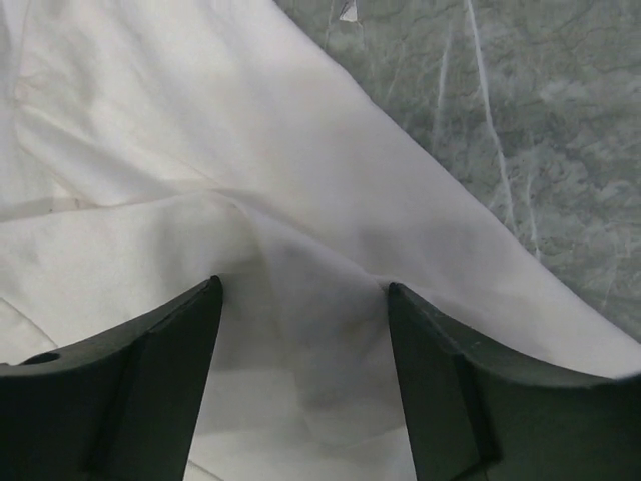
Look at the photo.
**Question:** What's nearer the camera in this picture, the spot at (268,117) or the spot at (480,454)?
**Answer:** spot at (480,454)

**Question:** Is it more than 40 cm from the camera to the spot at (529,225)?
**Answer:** No

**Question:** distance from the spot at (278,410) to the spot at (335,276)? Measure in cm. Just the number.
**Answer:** 5.9

